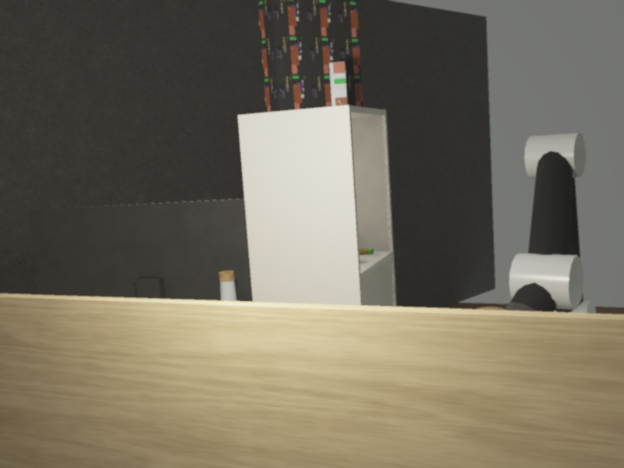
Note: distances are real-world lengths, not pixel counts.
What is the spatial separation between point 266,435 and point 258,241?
456 mm

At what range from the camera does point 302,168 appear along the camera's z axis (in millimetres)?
1180

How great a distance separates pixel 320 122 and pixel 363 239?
1.149 ft

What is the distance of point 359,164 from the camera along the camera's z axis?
1402mm

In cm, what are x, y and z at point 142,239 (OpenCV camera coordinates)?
(-37.1, 1.3, 145.0)

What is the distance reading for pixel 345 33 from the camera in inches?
50.88

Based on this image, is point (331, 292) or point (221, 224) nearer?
point (331, 292)

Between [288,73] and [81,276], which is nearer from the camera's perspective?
[288,73]

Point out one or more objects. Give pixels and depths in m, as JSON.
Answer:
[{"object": "box", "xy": [338, 83], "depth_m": 1.207}]

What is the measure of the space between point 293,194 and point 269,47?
0.282 m

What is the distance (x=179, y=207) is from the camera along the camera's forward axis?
4.653 feet

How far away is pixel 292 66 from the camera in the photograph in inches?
48.67

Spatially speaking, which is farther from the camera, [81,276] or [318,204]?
[81,276]

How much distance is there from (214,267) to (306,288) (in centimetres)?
28.9

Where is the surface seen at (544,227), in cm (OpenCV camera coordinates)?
(41.0, -1.2, 117.4)

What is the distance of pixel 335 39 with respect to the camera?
1280mm

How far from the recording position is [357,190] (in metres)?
1.411

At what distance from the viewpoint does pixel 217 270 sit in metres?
1.417
